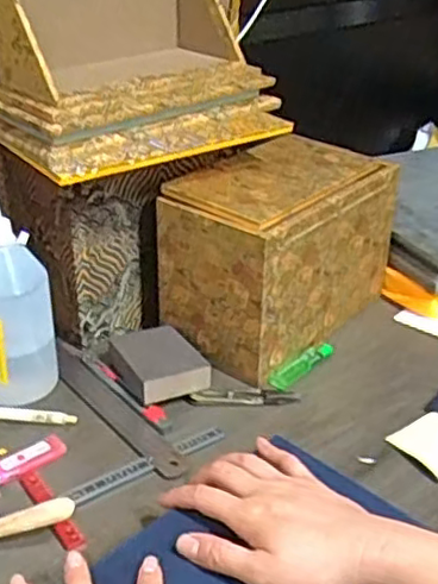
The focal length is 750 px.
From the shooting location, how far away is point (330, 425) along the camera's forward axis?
680mm

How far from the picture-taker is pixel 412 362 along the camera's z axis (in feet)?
2.54

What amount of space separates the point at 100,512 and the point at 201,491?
9.8 cm

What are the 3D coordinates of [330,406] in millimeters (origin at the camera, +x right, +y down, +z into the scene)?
(104, 107, 707)

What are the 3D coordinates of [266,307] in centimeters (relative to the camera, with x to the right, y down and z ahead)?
(4.3, 1.4, 68.5)

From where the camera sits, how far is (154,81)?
27.28 inches

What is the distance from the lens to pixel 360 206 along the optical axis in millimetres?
759

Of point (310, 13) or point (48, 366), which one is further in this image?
point (310, 13)

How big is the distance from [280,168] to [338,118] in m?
0.66

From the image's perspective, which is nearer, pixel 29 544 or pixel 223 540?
pixel 223 540

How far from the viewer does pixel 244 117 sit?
0.74 m

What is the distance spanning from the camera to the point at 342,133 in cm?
141.1

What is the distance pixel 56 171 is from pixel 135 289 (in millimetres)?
194

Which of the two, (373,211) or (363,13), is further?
(363,13)

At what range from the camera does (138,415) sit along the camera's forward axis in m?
0.68

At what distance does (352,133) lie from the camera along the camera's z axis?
4.635ft

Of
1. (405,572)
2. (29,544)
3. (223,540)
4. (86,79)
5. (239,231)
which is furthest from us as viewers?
(86,79)

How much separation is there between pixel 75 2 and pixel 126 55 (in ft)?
0.26

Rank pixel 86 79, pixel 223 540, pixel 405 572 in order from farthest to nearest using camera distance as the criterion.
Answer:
1. pixel 86 79
2. pixel 223 540
3. pixel 405 572

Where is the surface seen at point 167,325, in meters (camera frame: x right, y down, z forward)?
(-0.054, 0.034, 0.770)

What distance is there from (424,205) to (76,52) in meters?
0.45

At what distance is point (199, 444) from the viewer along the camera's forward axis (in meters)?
0.65

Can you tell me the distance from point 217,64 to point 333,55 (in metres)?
0.55
